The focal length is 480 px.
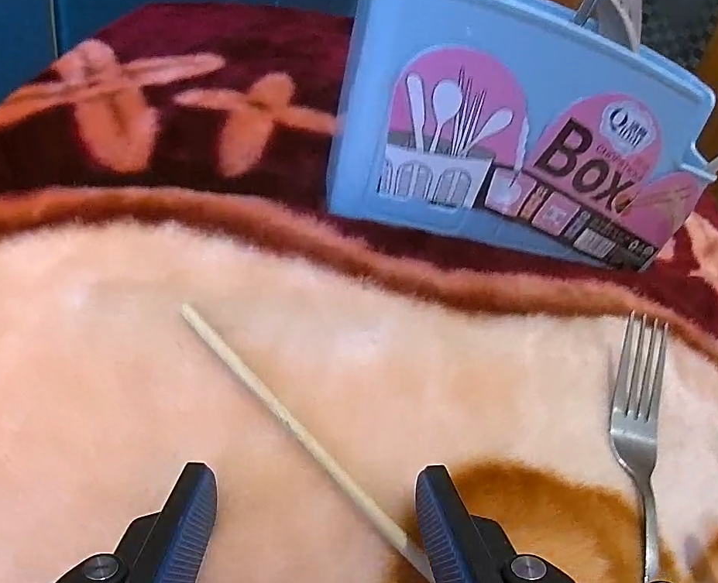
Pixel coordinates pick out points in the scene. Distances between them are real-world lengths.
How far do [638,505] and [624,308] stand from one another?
9.9 cm

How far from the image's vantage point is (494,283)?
0.630 feet

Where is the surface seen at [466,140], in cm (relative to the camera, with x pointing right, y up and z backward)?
(4.2, 5.9, -17.7)

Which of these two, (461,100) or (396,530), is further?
(461,100)

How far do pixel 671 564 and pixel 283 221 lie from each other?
7.84 inches

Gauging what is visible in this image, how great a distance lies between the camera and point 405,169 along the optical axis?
0.618 feet

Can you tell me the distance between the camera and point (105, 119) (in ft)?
0.729

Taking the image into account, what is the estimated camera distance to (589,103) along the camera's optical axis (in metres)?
0.161

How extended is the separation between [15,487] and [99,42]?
337mm

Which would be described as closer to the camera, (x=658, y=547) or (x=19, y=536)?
(x=19, y=536)

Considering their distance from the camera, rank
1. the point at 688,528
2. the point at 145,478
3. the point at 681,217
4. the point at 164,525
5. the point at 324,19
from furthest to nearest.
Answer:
the point at 324,19 > the point at 681,217 > the point at 688,528 > the point at 145,478 > the point at 164,525

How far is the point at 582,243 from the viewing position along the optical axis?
0.216m

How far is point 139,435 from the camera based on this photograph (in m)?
0.120

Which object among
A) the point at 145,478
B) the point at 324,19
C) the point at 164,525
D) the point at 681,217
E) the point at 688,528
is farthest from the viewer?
the point at 324,19

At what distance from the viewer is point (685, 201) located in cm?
20.1

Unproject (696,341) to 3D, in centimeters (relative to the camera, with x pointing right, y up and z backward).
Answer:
(17.8, -2.0, -20.5)

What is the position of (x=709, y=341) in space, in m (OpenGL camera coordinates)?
(0.192, -0.020, -0.209)

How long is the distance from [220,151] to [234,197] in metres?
0.043

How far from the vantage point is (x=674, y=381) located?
18.1 cm

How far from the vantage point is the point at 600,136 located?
6.75 inches

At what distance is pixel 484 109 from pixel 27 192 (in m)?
0.194

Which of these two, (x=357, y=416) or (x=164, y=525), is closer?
(x=164, y=525)

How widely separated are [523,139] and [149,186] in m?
0.159
